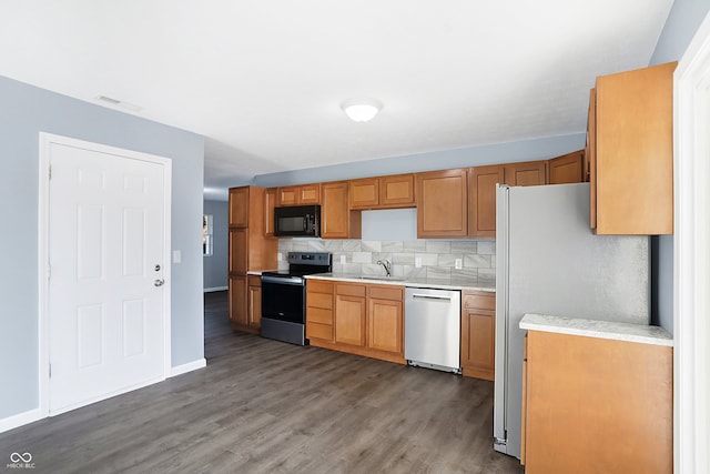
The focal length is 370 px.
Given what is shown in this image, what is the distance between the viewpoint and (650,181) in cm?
161

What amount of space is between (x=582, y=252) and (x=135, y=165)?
11.6 ft

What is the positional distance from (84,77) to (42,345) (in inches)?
76.8

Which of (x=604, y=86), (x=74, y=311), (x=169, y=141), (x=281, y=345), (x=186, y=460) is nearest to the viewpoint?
(x=604, y=86)

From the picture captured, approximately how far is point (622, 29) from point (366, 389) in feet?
10.2

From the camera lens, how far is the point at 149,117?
3.29 m

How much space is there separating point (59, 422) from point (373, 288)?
2921mm

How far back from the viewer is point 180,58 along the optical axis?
2.22 metres

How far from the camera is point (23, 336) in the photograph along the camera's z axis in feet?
8.50

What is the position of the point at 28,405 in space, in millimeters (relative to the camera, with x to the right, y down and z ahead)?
(-2342, 1209, 2617)

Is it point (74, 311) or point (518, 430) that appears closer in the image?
point (518, 430)

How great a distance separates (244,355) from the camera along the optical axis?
14.0ft

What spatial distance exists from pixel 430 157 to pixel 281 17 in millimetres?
3029

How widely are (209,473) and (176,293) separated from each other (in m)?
1.98

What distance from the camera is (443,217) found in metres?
4.09

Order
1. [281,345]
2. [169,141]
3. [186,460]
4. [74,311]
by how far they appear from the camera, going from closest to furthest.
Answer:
[186,460]
[74,311]
[169,141]
[281,345]

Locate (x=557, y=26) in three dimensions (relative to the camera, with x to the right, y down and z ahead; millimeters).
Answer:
(1040, -1083, 1876)

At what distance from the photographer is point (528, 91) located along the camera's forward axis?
270 cm

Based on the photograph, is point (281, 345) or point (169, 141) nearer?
point (169, 141)

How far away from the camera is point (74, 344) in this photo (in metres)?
2.87

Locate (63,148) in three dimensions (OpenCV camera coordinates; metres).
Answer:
(-2.24, -0.68, 2.81)

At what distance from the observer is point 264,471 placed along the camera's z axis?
2100mm

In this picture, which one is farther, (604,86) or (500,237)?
(500,237)
